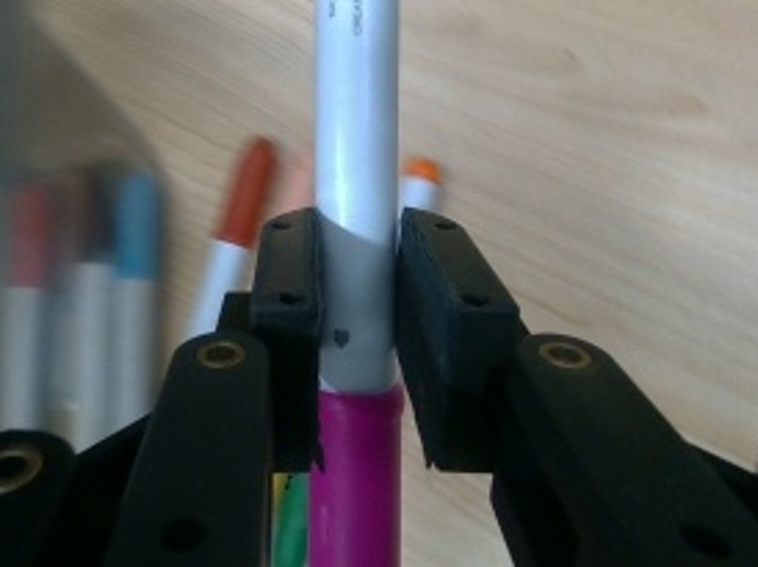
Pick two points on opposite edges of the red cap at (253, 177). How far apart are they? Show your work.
Actual size ≈ 4.6 cm
Opposite edges: (234, 241), (266, 138)
Apparent size = √((266 − 234)² + (241 − 138)²) = 108 px
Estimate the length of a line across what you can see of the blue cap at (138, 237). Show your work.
Actual size ≈ 4.5 cm
Opposite edges: (138, 172), (138, 277)
Apparent size = 277 − 172 = 105 px
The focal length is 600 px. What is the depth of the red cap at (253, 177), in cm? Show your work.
Depth = focal length × actual size ÷ apparent size = 600 × 4.6 ÷ 108 = 25.6 cm
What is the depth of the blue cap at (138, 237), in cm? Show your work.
Depth = focal length × actual size ÷ apparent size = 600 × 4.5 ÷ 105 = 25.7 cm
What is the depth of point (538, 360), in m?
0.071
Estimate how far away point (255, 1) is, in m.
0.283
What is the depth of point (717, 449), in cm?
20.5
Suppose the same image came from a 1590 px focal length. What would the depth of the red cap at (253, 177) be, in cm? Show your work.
Depth = focal length × actual size ÷ apparent size = 1590 × 4.6 ÷ 108 = 67.7 cm
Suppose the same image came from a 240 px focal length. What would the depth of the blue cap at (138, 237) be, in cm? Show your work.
Depth = focal length × actual size ÷ apparent size = 240 × 4.5 ÷ 105 = 10.3 cm
